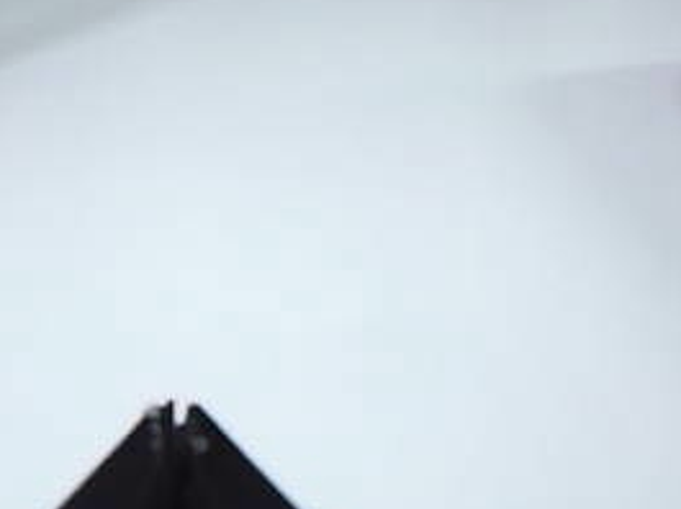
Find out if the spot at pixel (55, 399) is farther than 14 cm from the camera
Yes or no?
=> Yes
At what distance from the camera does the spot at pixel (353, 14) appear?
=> Roughly 47.9 cm from the viewpoint.
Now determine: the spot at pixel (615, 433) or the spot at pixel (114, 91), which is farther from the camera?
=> I'd go with the spot at pixel (114, 91).
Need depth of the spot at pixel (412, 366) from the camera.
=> Looks like 30.5 cm.
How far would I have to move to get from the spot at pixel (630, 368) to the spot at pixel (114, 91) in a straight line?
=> The distance is about 21.0 cm.
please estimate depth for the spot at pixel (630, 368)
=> The camera is 30.9 cm from the spot at pixel (630, 368).
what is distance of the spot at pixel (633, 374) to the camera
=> 30.7 cm.
